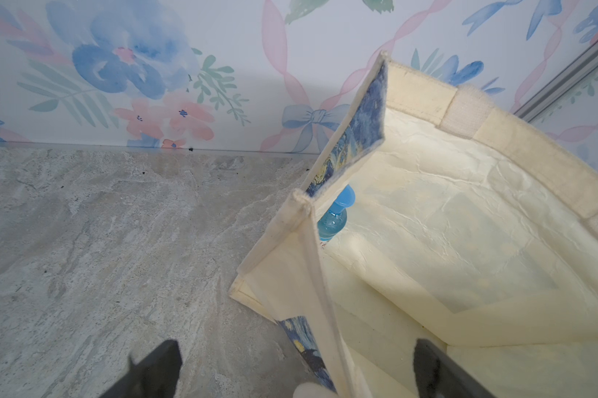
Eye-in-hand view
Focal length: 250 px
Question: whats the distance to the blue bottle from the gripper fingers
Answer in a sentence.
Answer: The blue bottle is located 19.6 cm from the end effector's fingertips.

